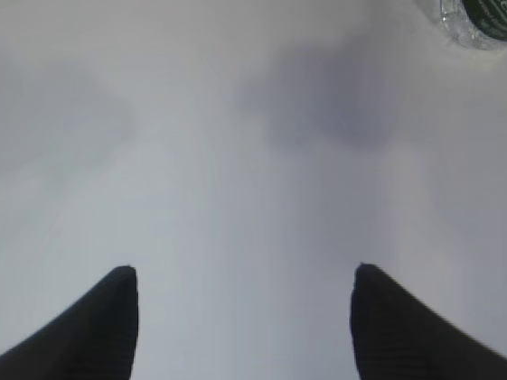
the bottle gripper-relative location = Right by 13.3 centimetres, up by 7.2 centimetres, forward by 16.6 centimetres.
